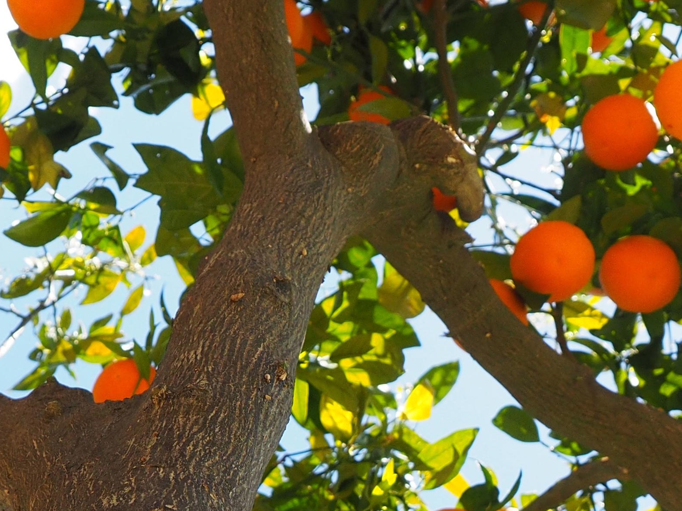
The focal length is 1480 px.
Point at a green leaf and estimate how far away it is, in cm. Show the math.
Location: (176, 185)
Opposite edges: (143, 143), (202, 218)
Span in the image = √((202 - 143)² + (218 - 143)²) = 95 px
Actual span ≈ 7.8 cm
Depth = focal length × actual span / span in the image = 1480 × 7.8 / 95 = 121.5 cm
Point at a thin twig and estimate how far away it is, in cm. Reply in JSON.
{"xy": [443, 49], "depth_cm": 126.2}
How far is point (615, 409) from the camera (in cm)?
119.0
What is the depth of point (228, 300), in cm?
89.4
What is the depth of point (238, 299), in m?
0.894
